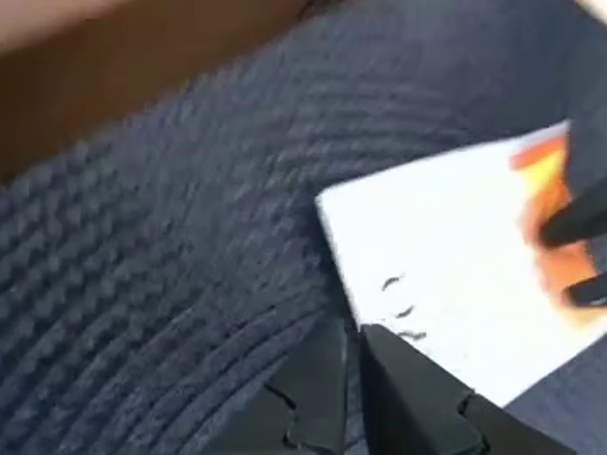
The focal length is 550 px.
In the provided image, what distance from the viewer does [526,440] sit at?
0.06 metres

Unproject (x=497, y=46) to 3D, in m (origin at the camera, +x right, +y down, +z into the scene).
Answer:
(0.056, -0.052, 0.161)

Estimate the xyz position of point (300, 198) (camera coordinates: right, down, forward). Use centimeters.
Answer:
(-0.1, -0.7, 12.8)

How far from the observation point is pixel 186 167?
118 millimetres

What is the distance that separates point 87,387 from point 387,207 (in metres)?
0.08

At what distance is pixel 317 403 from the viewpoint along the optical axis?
70mm

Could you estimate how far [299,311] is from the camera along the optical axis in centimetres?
12.4

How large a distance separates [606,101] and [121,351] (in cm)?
16.4

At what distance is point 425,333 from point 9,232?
0.10 metres

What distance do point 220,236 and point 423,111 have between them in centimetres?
6.5

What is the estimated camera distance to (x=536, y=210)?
0.16 meters

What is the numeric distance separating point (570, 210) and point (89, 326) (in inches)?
5.00

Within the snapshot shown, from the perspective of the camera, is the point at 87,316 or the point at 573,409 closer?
the point at 87,316

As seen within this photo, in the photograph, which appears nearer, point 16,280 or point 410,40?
point 16,280

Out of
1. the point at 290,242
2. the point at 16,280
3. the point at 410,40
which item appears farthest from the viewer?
the point at 410,40

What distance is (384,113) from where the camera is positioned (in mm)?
141

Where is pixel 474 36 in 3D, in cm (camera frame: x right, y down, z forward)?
(4.9, -5.4, 15.8)

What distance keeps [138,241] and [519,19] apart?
0.424 ft

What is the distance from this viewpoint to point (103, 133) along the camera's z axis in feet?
0.37

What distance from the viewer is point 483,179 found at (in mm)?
152

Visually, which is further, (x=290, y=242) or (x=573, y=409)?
(x=573, y=409)

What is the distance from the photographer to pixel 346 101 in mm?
137

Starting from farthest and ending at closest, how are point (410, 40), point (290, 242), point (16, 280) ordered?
point (410, 40)
point (290, 242)
point (16, 280)
